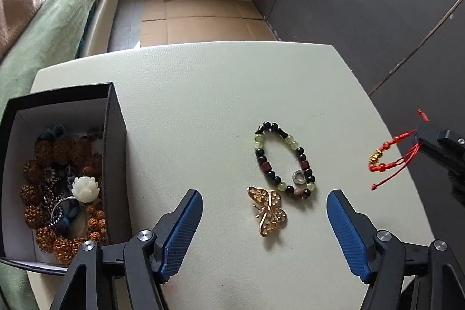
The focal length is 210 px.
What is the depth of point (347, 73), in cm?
29.7
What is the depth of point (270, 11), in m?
1.04
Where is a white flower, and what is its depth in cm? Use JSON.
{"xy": [84, 186], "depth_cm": 8.9}
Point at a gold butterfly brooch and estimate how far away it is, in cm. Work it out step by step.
Position in the image: (268, 202)
Edge pixels: (262, 188), (274, 229)
Size in pixels = √((274 − 262)² + (229 − 188)²) = 43 px
Actual size ≈ 3.5 cm
Depth = focal length × actual size / size in pixels = 210 × 3.5 / 43 = 17.1 cm
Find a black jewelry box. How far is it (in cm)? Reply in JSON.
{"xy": [84, 107], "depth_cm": 10.8}
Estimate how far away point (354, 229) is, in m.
0.08
